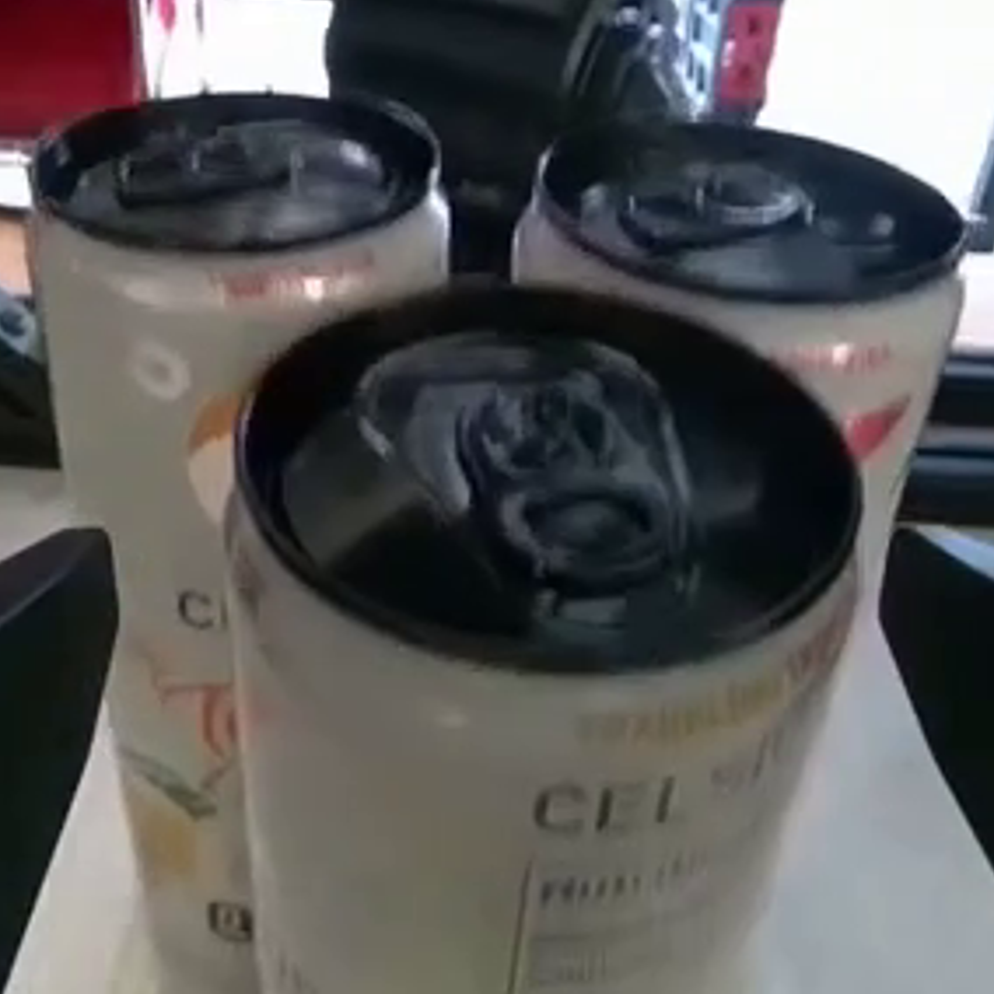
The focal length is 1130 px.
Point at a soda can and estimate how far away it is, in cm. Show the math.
Pixel: (747, 225)
Edges: (600, 126), (927, 407)
Apparent size = sqrt((927 - 600)^2 + (407 - 126)^2) = 431 px
True size: about 5.8 cm
Distance = focal length * true size / apparent size = 1130 * 5.8 / 431 = 15.2 cm
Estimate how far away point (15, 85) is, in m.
1.99
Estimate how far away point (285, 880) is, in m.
0.11
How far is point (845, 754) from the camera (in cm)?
26.5
